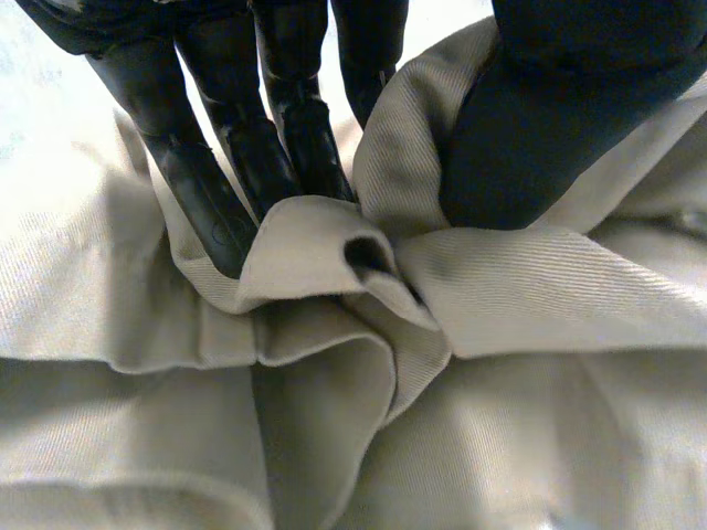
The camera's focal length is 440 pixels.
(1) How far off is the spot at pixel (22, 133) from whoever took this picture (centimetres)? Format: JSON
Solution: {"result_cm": 55.5}
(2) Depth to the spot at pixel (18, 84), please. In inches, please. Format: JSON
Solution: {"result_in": 21.2}
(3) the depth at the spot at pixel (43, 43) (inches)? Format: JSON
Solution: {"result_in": 21.0}
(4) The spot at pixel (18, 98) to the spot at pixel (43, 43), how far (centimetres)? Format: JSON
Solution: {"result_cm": 7.7}
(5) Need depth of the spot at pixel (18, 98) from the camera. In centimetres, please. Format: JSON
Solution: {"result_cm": 54.5}
